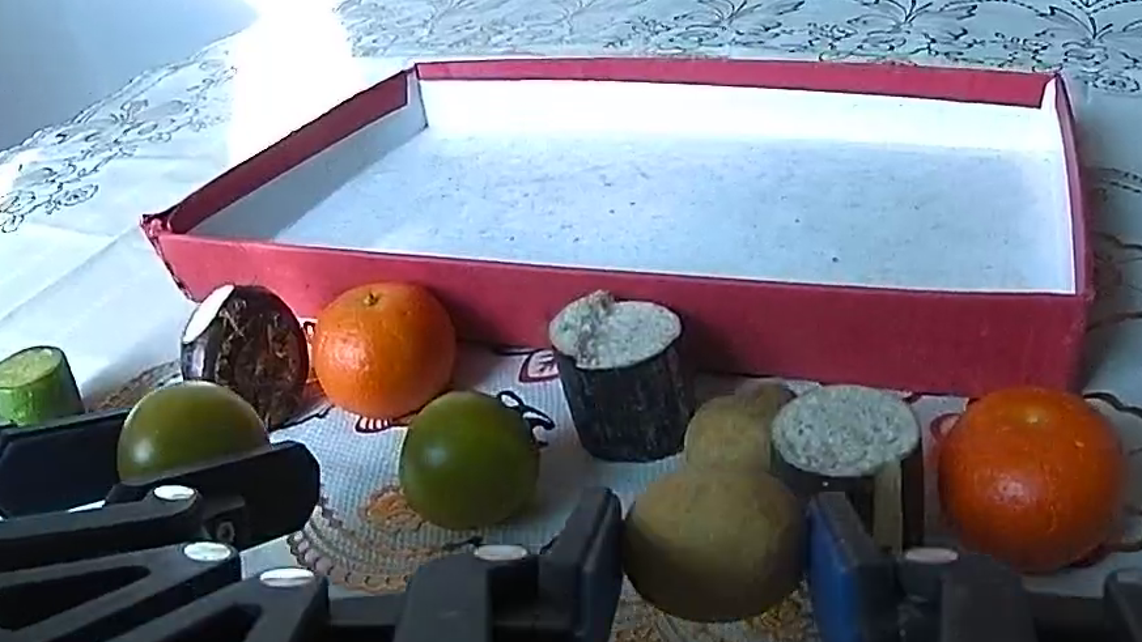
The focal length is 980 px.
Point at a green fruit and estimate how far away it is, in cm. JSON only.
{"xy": [467, 463], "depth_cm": 21.9}
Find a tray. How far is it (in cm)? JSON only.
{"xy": [888, 228], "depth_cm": 34.8}
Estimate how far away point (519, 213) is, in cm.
38.4
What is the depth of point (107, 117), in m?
0.60
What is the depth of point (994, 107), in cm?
39.9
